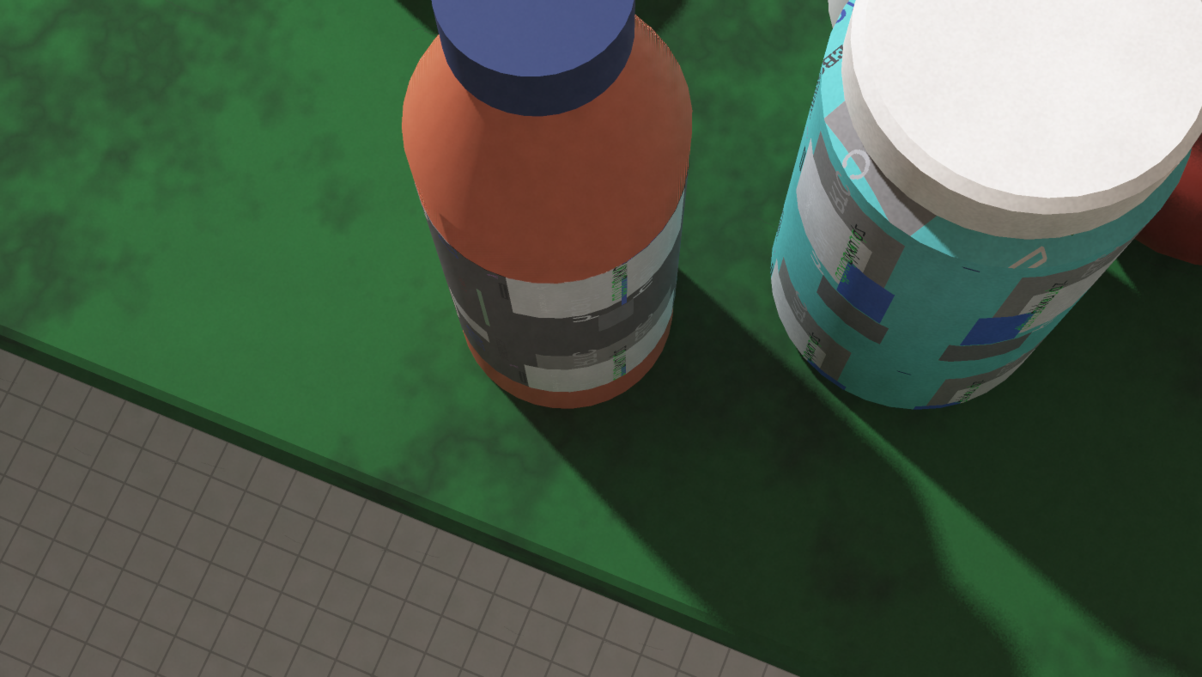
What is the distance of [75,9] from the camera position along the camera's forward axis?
1.273 ft

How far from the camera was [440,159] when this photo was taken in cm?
25.1

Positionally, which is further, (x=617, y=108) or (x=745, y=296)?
(x=745, y=296)

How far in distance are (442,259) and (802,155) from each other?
7.3 cm

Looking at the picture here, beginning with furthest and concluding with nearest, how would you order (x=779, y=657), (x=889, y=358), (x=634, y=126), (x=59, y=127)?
(x=59, y=127) → (x=779, y=657) → (x=889, y=358) → (x=634, y=126)

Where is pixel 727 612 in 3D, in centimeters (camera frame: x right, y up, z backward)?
(2.8, -6.1, -34.1)

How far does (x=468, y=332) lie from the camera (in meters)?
0.33

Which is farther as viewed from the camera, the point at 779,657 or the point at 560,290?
the point at 779,657

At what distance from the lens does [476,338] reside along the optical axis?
329mm

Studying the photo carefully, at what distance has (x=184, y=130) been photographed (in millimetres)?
377

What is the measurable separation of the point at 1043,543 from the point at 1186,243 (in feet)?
0.24

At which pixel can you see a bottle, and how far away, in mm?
(553, 188), 245 mm

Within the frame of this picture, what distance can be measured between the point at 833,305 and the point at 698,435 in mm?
56

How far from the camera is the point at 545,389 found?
340 millimetres

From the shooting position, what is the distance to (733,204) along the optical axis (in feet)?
1.21

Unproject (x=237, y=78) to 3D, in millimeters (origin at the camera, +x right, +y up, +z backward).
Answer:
(-91, 65, -382)

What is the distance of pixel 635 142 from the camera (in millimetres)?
247

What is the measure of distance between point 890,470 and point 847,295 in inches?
2.54
